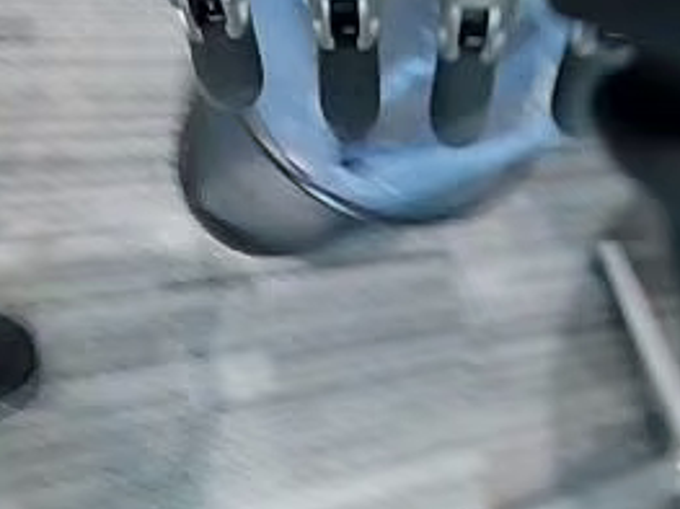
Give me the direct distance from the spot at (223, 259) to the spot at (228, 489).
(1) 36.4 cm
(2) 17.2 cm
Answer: 2
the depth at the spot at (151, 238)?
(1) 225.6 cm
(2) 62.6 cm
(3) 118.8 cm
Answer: 2
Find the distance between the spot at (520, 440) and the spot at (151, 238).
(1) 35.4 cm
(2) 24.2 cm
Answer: 1
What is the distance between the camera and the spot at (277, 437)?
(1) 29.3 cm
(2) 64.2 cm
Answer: 2
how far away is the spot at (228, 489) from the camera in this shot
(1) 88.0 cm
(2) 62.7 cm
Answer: 2
